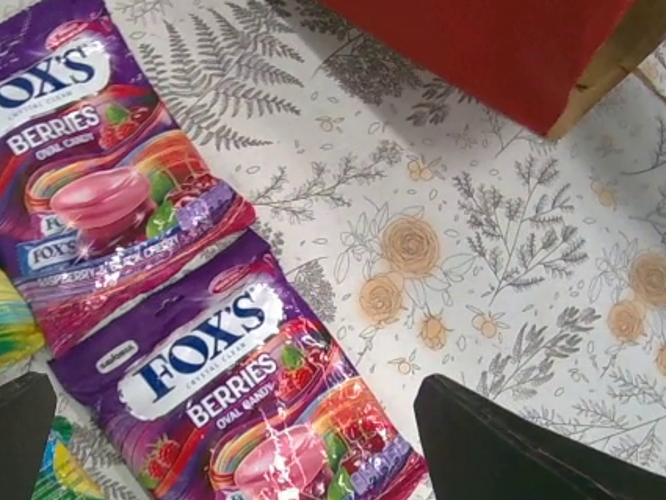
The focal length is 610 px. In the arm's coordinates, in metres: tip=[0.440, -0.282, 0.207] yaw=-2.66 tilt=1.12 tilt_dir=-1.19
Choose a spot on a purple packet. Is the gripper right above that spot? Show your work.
Purple packet: pixel (224, 392)
Spot straight below the gripper: (165, 423)
Offset right in the picture ≈ 0.030 m
Offset up in the picture ≈ 0.017 m
Picture right, in the arm's axes = (cos(yaw), sin(yaw)) = (cos(-2.66), sin(-2.66)) = (-0.886, -0.463)
Picture up, in the arm's axes = (-sin(yaw), cos(yaw)) = (0.463, -0.886)
Move = offset right × picture right + offset up × picture up = 0.030 × (-0.886, -0.463) + 0.017 × (0.463, -0.886) = (-0.019, -0.029) m
New position = tip + move = (0.440, -0.282) + (-0.019, -0.029) = (0.421, -0.311) m
Length of the move = √((-0.019)² + (-0.029)²) = 0.035 m
Lined up (within 0.02 m)? 0.035 ≥ 0.02, so no
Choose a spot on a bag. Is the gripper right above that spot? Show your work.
Bag: pixel (535, 19)
Spot straight below the gripper: (165, 423)
Offset right in the picture ≈ 0.154 m
Offset up in the picture ≈ 0.182 m
Picture right, in the arm's axes = (cos(yaw), sin(yaw)) = (cos(-2.66), sin(-2.66)) = (-0.886, -0.463)
Picture up, in the arm's axes = (-sin(yaw), cos(yaw)) = (0.463, -0.886)
Move = offset right × picture right + offset up × picture up = 0.154 × (-0.886, -0.463) + 0.182 × (0.463, -0.886) = (-0.052, -0.233) m
New position = tip + move = (0.440, -0.282) + (-0.052, -0.233) = (0.388, -0.515) m
Length of the move = √((-0.052)² + (-0.233)²) = 0.239 m
Lined up (within 0.02 m)? 0.239 ≥ 0.02, so no
